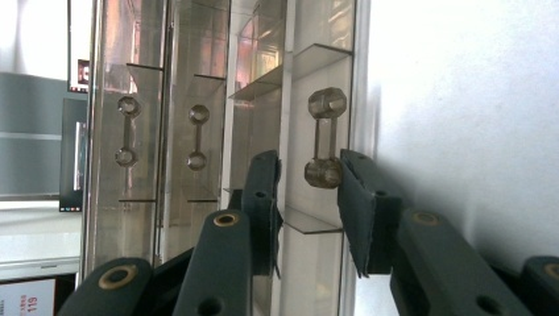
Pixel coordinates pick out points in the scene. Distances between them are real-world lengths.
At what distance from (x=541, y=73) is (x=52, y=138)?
2128 millimetres

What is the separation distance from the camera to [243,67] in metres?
0.171

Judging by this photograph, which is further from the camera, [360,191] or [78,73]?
[78,73]

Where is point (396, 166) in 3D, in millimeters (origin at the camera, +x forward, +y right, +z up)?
(94, 38, -3)

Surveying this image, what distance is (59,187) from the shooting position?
1.630m

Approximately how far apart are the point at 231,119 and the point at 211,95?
0.018 metres

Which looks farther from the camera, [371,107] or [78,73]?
[78,73]

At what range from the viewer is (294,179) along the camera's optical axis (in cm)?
15.8

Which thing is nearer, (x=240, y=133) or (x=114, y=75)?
(x=114, y=75)

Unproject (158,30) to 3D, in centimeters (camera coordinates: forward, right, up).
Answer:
(15.3, -6.5, 6.8)

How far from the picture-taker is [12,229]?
121.5 centimetres

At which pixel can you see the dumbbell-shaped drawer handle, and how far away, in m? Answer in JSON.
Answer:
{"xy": [323, 138], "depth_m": 0.094}

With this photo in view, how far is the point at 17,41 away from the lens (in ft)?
6.285

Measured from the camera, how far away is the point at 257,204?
0.073 meters

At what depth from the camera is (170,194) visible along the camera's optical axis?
157mm

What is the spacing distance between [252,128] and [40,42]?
8.296ft

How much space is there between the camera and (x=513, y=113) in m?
0.064

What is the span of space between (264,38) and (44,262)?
147.0cm
